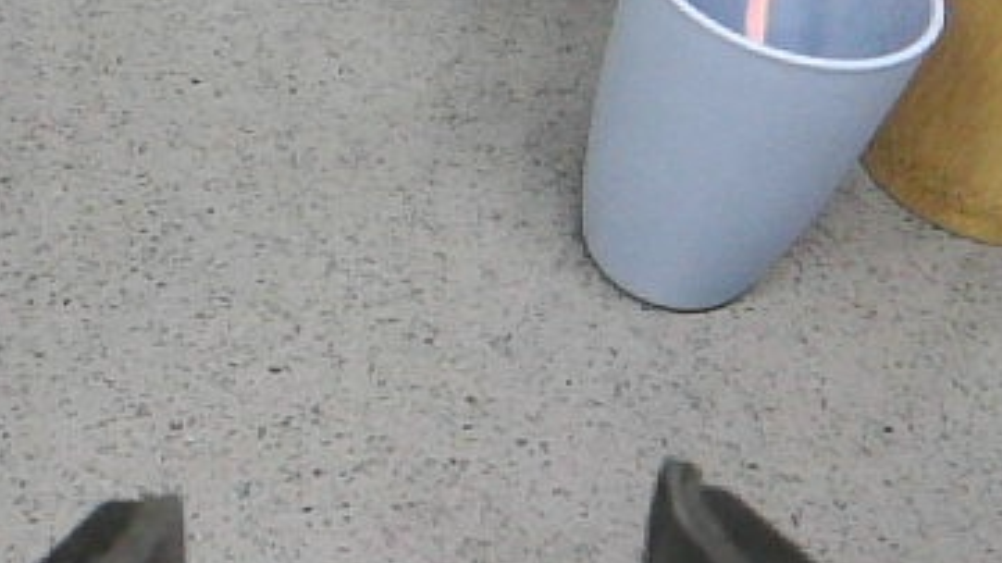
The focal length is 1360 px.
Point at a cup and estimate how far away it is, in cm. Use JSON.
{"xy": [728, 137], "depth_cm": 33.6}
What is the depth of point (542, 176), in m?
0.432
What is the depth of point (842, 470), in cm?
37.0
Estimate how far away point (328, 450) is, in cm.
34.9
